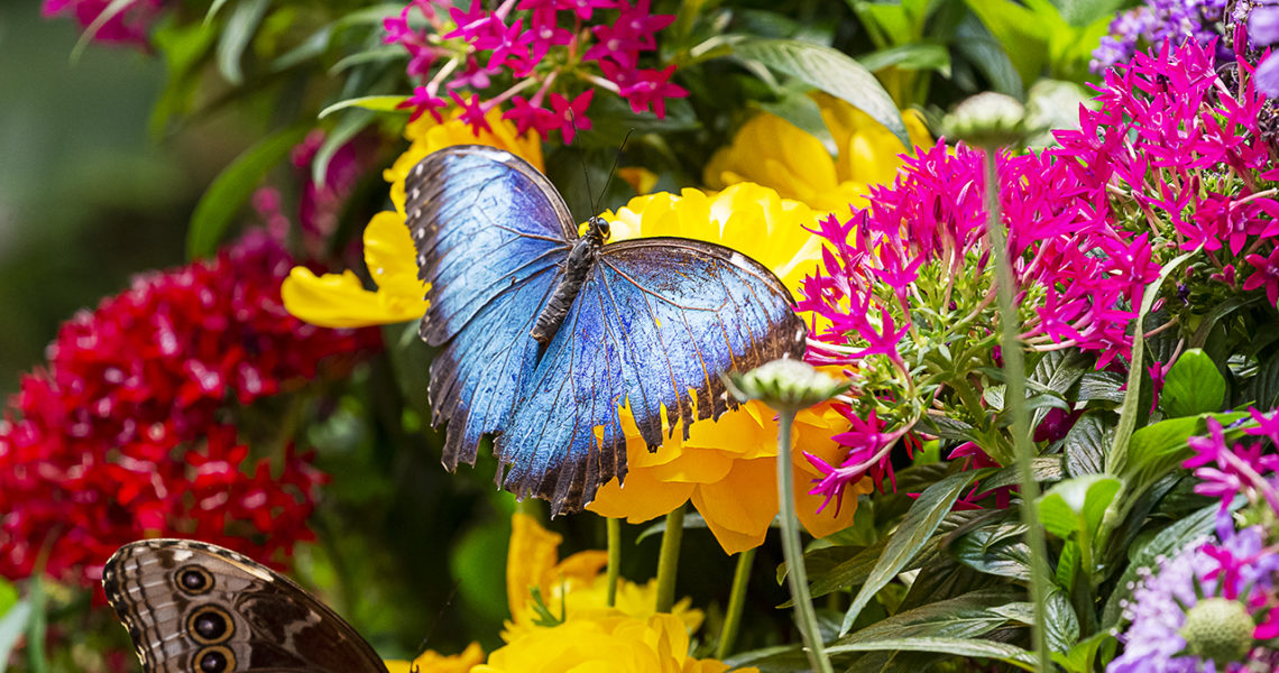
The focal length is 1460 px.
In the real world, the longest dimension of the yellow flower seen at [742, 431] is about 9.2 cm.
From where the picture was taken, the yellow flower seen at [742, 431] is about 35.8 cm away.
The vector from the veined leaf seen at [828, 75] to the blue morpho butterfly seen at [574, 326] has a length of 13.8 cm.
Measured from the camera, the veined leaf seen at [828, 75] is 46.3 cm away.
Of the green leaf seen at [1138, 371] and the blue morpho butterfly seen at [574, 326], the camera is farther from the blue morpho butterfly.
